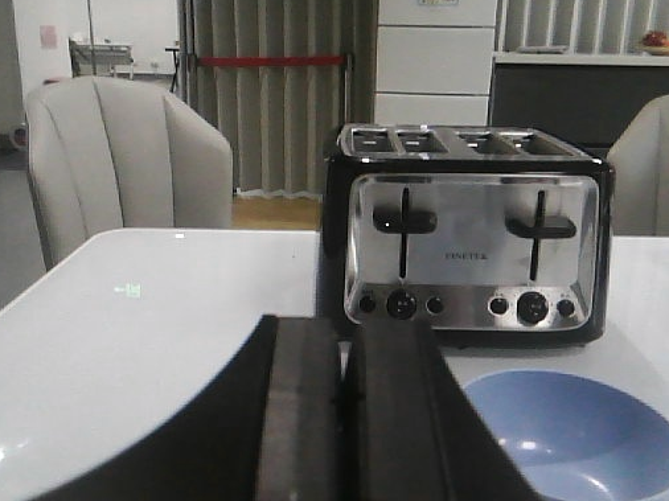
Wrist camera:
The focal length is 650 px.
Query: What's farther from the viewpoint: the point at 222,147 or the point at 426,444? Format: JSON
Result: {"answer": "point at 222,147"}
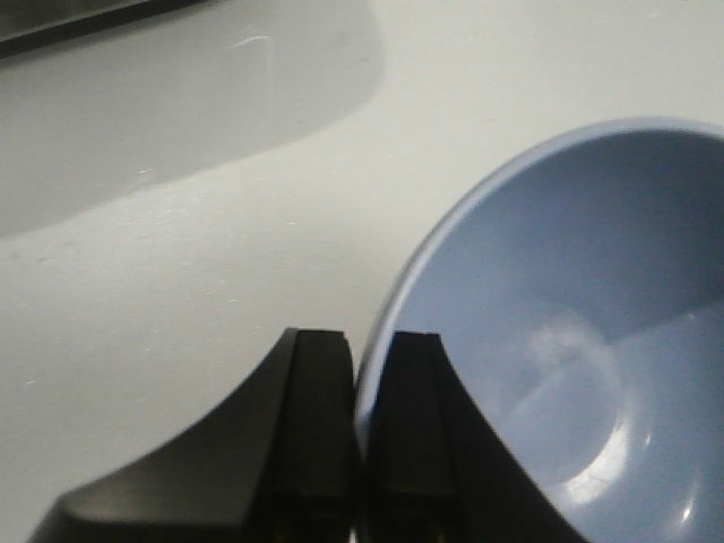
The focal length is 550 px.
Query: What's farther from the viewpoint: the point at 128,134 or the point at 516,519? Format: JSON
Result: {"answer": "point at 128,134"}
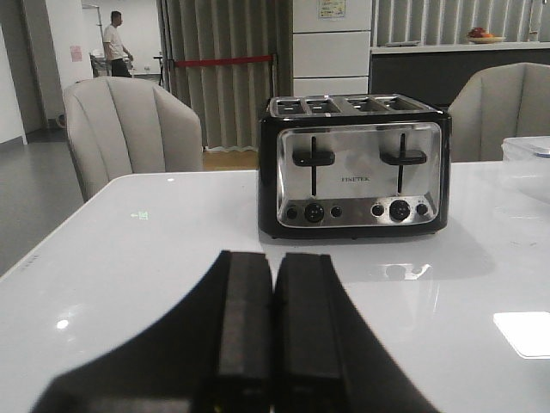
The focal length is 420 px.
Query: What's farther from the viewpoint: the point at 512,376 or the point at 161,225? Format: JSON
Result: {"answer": "point at 161,225"}
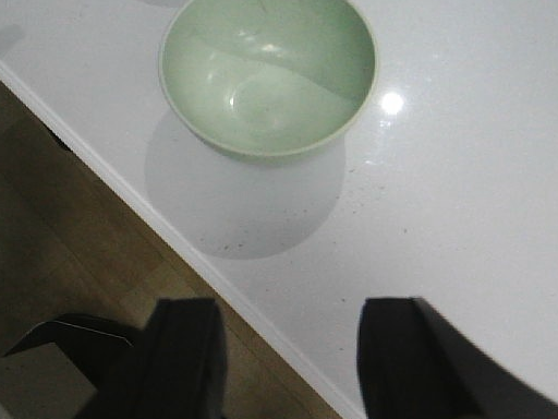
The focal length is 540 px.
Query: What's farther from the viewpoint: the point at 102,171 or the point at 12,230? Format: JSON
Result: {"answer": "point at 12,230"}
